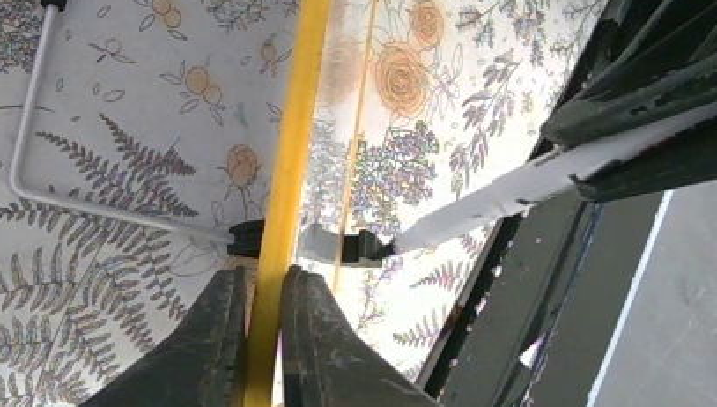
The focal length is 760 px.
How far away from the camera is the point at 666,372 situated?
22.85 inches

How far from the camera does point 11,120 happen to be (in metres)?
0.282

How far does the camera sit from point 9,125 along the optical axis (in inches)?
11.08

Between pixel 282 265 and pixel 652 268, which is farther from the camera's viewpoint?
pixel 652 268

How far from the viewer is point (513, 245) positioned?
475 millimetres

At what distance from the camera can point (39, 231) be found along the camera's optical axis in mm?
287

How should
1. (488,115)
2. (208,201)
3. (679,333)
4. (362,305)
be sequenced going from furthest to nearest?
(679,333) → (488,115) → (362,305) → (208,201)

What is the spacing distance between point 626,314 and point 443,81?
229 mm

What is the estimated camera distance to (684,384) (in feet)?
1.959

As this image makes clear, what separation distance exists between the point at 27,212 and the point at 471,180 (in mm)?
260

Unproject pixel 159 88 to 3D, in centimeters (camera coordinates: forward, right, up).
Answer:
(32.5, -8.8, 5.0)

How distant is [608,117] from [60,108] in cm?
21.3

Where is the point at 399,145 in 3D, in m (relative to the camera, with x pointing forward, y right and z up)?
(0.418, 0.021, 0.032)

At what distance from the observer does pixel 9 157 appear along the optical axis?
281 mm

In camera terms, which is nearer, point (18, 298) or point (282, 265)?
point (282, 265)

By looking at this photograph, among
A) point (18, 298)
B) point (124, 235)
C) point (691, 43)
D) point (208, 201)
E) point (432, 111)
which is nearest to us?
point (691, 43)

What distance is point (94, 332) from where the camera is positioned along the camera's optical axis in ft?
0.982

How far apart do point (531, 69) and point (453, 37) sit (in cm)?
7.3

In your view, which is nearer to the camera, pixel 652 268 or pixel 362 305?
pixel 362 305

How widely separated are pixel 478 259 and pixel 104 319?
23.2 cm

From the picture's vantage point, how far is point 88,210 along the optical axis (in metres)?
0.300

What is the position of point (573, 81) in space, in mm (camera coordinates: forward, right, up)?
(531, 145, 83)

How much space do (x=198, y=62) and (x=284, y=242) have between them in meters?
0.219
